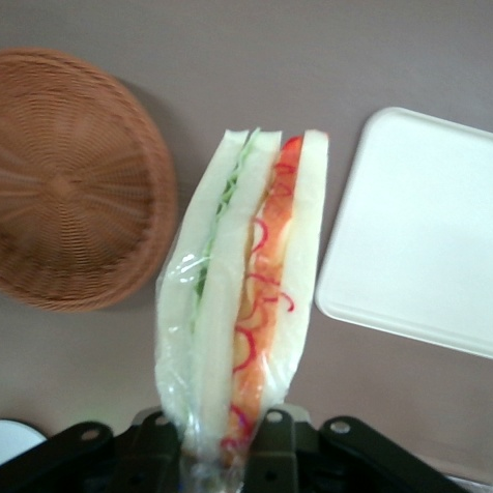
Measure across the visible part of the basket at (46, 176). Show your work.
Real size: about 29.2 cm
Opposite edges: (59, 52), (59, 310)
Apparent size = 310 - 52 = 258 px
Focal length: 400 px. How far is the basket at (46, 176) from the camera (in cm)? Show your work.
Depth = focal length * real size / apparent size = 400 * 29.2 / 258 = 45.3 cm
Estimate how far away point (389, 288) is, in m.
0.517
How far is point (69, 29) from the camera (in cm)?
45.1
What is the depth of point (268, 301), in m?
0.133
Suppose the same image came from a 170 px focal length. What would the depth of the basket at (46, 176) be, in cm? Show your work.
Depth = focal length * real size / apparent size = 170 * 29.2 / 258 = 19.2 cm
